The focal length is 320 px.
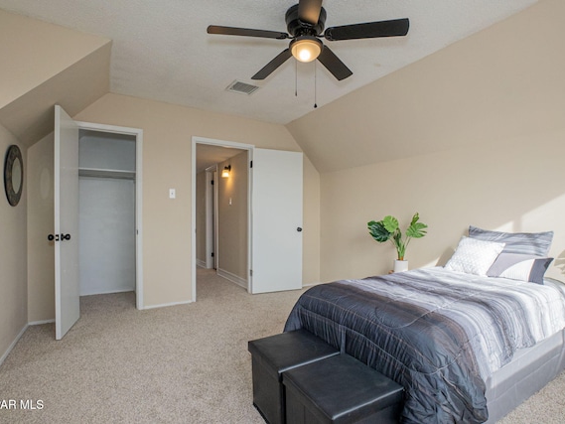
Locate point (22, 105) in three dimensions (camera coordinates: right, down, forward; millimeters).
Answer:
(-1968, -805, 2483)

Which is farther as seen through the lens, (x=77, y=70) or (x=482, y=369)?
(x=77, y=70)

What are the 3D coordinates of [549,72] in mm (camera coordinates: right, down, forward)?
(1955, -1017, 2279)

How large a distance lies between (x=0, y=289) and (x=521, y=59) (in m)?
4.28

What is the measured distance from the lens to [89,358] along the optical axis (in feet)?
8.46

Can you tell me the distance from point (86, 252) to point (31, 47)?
3.04 meters

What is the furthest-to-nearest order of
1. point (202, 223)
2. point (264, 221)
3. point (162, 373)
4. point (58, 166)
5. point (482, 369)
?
1. point (202, 223)
2. point (264, 221)
3. point (58, 166)
4. point (162, 373)
5. point (482, 369)

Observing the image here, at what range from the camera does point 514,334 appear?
1.75 meters

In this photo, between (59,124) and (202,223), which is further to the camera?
(202,223)

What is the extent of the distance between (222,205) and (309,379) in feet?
15.5

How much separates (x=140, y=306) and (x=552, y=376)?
3923 mm

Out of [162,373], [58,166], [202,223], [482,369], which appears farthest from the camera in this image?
[202,223]

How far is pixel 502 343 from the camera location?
1670mm

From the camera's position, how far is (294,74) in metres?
3.14

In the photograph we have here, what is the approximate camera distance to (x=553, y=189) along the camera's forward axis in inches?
100

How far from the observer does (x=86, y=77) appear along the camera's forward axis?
2.93 metres

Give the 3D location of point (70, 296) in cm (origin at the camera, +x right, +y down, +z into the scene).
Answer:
(-210, 84, 324)

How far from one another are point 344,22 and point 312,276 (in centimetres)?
375

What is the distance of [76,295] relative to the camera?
349 centimetres

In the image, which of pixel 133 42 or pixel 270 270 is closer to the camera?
pixel 133 42

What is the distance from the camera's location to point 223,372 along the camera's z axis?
2.34 metres

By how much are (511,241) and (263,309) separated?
263 cm

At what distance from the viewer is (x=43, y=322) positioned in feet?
11.4
